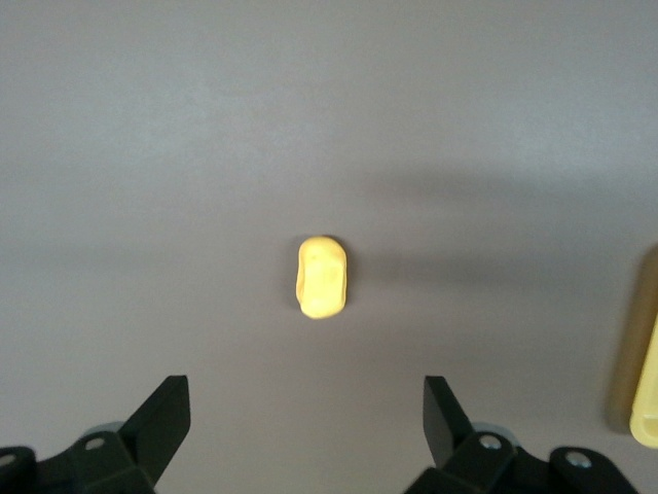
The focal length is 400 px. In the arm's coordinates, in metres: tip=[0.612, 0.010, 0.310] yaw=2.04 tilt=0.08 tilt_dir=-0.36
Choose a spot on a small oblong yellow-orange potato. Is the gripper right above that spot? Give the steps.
Small oblong yellow-orange potato: at (323, 257)
Going straight down, the gripper lands at: (337, 275)
Offset right in the picture ~ -0.014 m
Offset up in the picture ~ 0.018 m
Picture right, in the arm's axes = (cos(yaw), sin(yaw)) = (cos(2.04), sin(2.04)) = (-0.452, 0.892)
Picture up, in the arm's axes = (-sin(yaw), cos(yaw)) = (-0.892, -0.452)
Move = offset right * picture right + offset up * picture up = -0.014 * (-0.452, 0.892) + 0.018 * (-0.892, -0.452) = (-0.010, -0.021) m
New position = tip + move = (0.612, 0.010) + (-0.010, -0.021) = (0.602, -0.011) m
Length of the move = sqrt((-0.010)**2 + (-0.021)**2) = 0.023 m
Lined up (within 0.02 m)? 0.023 >= 0.02, so no
